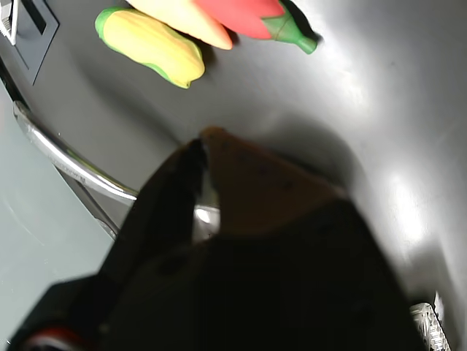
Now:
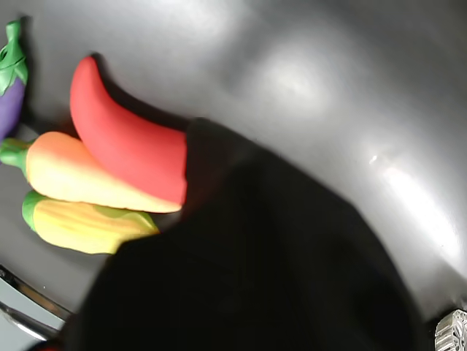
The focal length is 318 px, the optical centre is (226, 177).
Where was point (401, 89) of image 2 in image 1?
[422, 19]
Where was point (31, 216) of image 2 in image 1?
[105, 19]
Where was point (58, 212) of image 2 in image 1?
[132, 20]
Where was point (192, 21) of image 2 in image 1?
out of view
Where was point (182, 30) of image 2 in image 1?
out of view
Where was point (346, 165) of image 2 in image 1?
[369, 61]
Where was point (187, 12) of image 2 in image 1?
out of view
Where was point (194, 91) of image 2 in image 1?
out of view
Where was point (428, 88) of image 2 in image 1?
[443, 28]
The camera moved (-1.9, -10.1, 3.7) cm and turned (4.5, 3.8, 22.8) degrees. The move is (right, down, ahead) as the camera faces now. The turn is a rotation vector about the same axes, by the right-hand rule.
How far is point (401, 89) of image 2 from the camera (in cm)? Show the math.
Match in image 1: (422, 19)
Lens distortion: too large to triangulate
Estimated depth ≈ 15.2 cm
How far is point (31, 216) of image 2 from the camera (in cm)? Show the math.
Match in image 1: (105, 19)
Lens distortion: too large to triangulate
Estimated depth ≈ 20.8 cm
